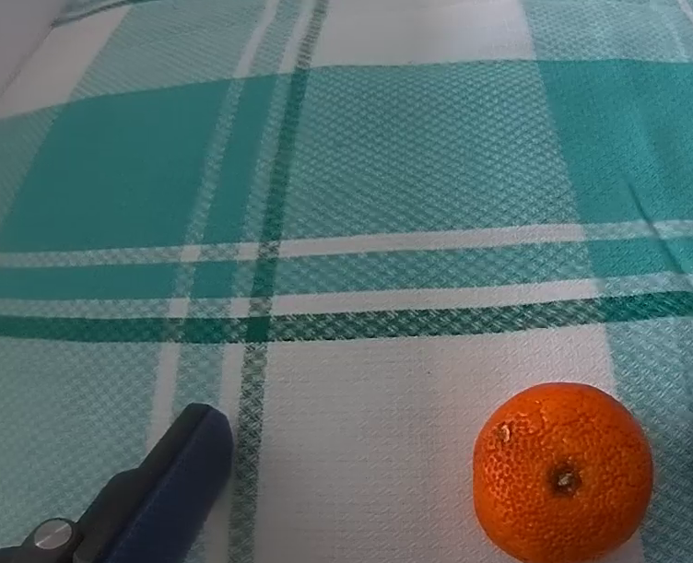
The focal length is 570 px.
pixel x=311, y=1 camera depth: 0.21 m
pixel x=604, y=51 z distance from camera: 0.17 m
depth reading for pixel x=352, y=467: 0.11 m
